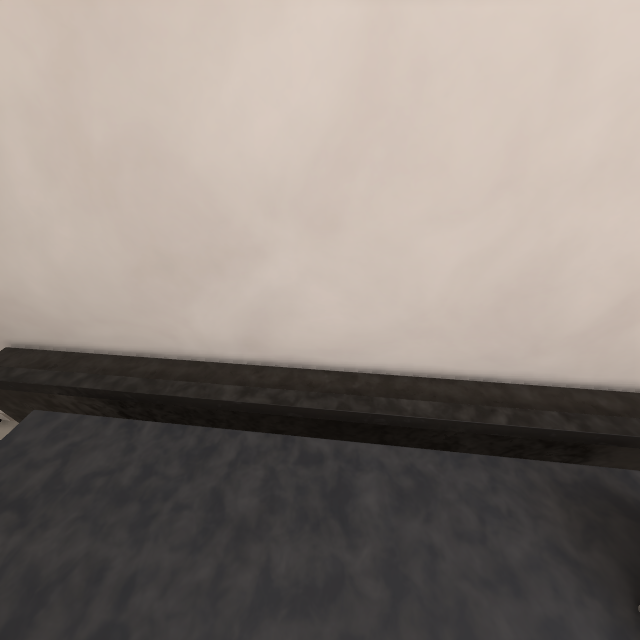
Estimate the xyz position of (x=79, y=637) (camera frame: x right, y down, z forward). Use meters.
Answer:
(-0.321, 0.423, 0.344)

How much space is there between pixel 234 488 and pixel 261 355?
1.321 feet

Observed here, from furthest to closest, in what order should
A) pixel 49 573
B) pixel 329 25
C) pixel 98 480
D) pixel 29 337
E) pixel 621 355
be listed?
pixel 29 337
pixel 621 355
pixel 98 480
pixel 49 573
pixel 329 25

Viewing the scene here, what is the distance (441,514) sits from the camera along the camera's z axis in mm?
437

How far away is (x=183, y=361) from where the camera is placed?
0.86 metres

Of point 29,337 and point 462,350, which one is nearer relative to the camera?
point 462,350

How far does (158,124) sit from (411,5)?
43.6 centimetres

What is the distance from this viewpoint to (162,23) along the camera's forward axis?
384 millimetres

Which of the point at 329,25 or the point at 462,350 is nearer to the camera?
the point at 329,25

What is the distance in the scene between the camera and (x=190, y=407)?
766 mm

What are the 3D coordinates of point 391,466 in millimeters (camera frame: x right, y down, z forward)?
(138, 283, 498)

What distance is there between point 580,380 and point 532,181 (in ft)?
2.04

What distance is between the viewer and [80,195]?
0.56 metres

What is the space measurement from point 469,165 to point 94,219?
0.80 meters

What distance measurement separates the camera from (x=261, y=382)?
787mm

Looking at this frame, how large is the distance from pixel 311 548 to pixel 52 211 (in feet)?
2.89

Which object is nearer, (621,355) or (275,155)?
(275,155)

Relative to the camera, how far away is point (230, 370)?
82.7cm

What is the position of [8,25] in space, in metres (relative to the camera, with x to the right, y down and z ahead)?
(-0.489, -0.462, 0.405)

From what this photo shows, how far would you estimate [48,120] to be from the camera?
48.1 centimetres

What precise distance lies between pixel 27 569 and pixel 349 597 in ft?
1.62

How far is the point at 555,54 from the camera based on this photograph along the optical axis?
0.36 metres

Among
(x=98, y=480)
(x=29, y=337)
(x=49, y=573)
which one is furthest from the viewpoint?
(x=29, y=337)
